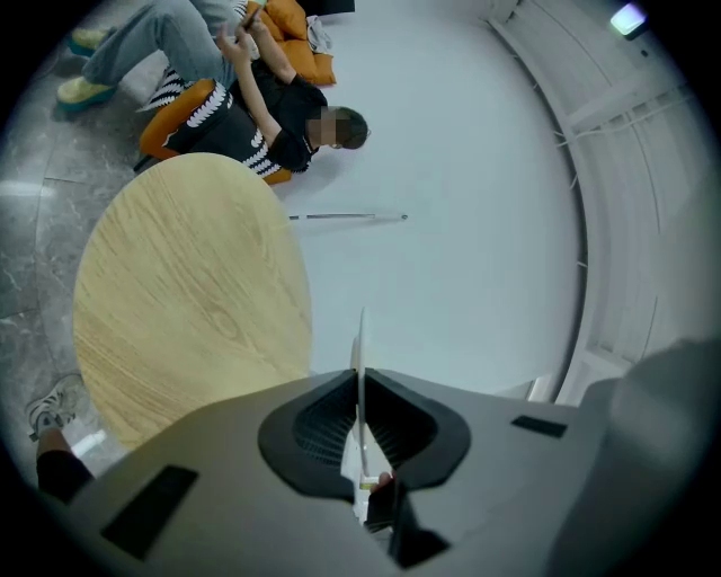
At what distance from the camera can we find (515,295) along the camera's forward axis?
835mm

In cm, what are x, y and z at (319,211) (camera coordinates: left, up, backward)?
(21.1, 39.6, -82.5)

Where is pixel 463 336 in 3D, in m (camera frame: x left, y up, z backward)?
(-0.607, -0.287, -0.890)

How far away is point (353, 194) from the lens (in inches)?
31.69

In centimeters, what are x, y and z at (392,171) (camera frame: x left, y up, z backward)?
(-16.8, 60.2, -77.6)

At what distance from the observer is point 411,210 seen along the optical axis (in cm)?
80.4

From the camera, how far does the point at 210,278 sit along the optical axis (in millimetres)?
176

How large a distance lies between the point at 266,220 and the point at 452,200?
887 millimetres

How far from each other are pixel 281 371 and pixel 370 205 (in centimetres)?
79.9

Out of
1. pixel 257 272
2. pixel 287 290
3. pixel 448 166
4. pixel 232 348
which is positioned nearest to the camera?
pixel 232 348

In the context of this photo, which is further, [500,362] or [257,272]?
[500,362]

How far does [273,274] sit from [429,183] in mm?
872

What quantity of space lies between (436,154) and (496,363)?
4.401 feet

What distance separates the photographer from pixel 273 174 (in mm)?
711

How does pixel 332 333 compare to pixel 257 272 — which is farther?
pixel 332 333

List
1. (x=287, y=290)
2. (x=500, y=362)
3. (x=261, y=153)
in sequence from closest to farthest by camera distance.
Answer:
(x=287, y=290)
(x=261, y=153)
(x=500, y=362)

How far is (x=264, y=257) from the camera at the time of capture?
316 mm

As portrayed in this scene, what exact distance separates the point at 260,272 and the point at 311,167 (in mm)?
793

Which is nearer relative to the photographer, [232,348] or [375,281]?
[232,348]

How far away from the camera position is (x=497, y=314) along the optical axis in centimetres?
86.0

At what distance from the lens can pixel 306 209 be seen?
2.707 ft

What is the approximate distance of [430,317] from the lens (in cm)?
88.4

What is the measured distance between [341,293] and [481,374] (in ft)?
3.49
